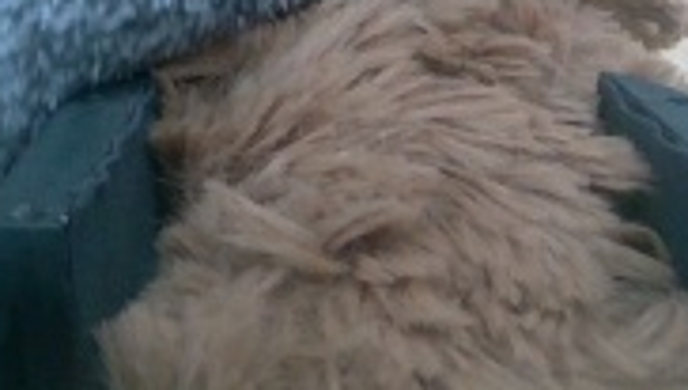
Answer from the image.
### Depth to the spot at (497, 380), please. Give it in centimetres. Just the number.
8

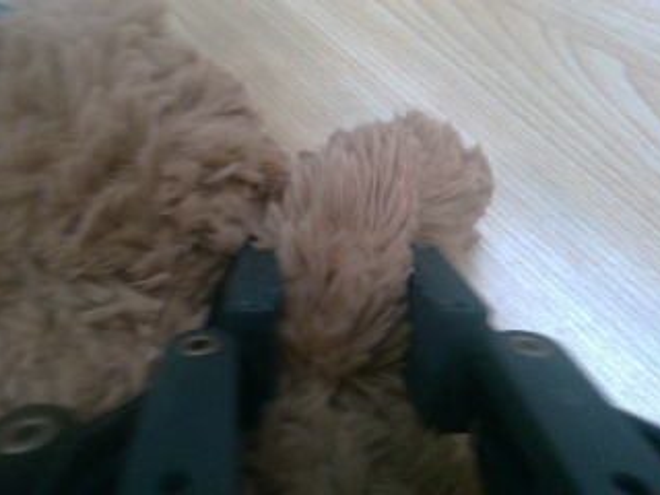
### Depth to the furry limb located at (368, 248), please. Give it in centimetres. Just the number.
9

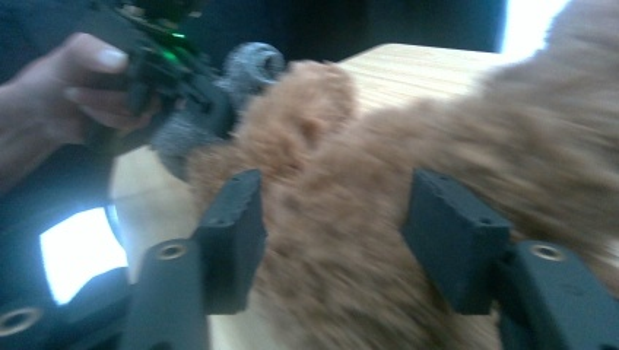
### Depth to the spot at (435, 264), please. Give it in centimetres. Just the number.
8

